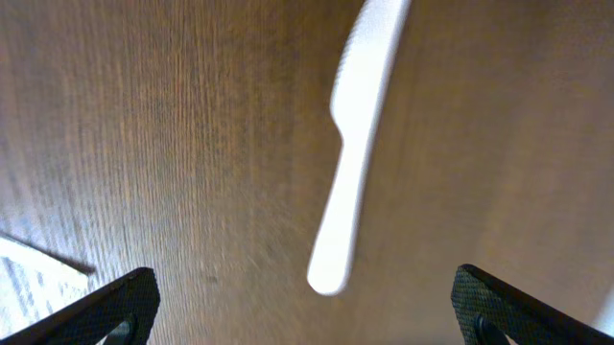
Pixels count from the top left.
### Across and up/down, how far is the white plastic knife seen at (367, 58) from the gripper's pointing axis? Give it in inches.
Go 1 in to the right and 2 in up.

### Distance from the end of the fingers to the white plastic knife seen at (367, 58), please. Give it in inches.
Something like 4 in.

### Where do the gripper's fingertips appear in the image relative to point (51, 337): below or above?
The gripper's fingertips appear above point (51, 337) in the image.

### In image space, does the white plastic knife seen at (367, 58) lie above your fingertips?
Yes.

